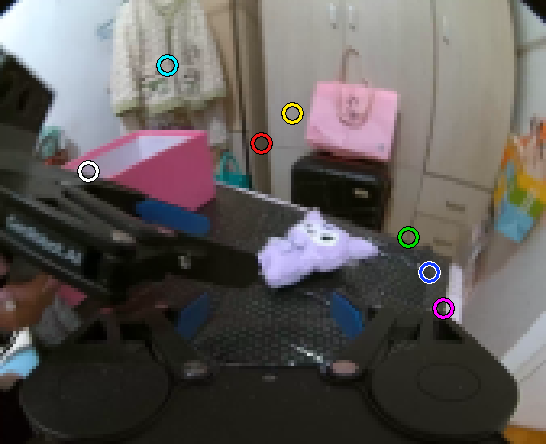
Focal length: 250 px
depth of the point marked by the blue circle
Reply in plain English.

Close to 0.252 m.

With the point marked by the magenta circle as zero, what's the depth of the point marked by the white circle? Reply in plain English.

Just about 0.149 m.

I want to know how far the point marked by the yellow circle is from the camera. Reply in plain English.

Roughly 0.998 m from the viewpoint.

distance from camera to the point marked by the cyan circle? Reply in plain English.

It's 0.861 m away.

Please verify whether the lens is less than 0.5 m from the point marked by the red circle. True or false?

false

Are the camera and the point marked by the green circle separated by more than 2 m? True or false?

false

